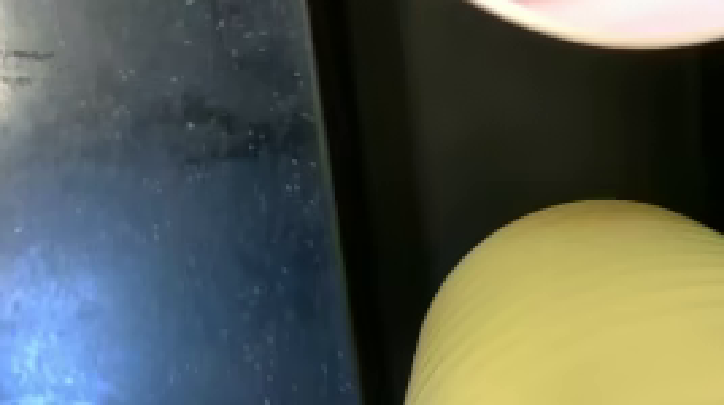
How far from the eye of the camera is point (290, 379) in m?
0.188

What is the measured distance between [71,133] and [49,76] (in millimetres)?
12

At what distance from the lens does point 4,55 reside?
174 millimetres

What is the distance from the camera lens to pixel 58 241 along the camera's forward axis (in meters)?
0.179

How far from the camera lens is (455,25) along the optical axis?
17.5 cm

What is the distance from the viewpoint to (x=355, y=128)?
17.9 cm

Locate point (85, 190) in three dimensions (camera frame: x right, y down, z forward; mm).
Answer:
(-57, -2, 178)

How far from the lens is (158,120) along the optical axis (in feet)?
0.585

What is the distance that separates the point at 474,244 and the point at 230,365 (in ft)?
0.190

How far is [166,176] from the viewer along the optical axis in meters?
0.180

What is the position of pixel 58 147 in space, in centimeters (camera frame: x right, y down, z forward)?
(-6.1, -1.1, 17.7)

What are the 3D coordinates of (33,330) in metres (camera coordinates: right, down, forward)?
(-0.069, 0.027, 0.181)

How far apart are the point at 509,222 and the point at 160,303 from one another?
74mm

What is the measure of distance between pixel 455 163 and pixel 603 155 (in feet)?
0.100

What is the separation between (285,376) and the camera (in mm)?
188

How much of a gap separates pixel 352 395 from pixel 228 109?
0.219 feet

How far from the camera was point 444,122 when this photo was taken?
17.7cm

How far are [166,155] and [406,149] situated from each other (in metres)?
0.049
